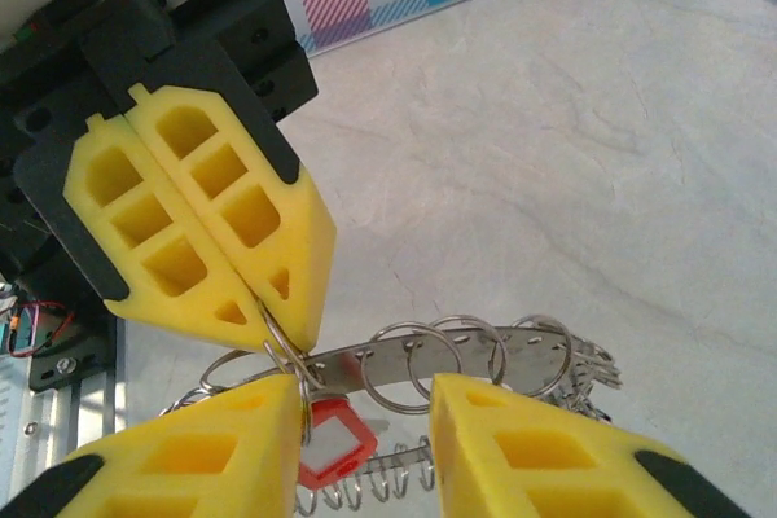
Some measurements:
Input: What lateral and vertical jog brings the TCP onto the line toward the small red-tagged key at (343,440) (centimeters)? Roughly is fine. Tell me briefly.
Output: I'd say 0 cm to the left and 2 cm down.
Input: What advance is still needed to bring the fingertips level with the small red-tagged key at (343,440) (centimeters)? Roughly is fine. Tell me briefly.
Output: 1 cm more.
